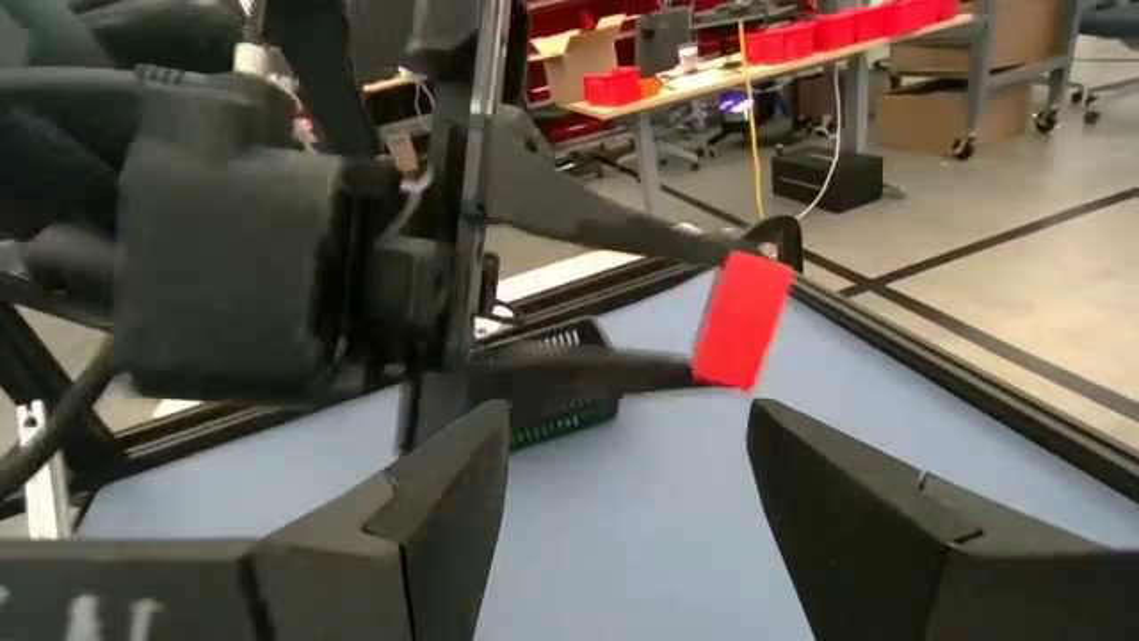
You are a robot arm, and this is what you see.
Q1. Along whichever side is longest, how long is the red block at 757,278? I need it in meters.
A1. Around 0.034 meters long.

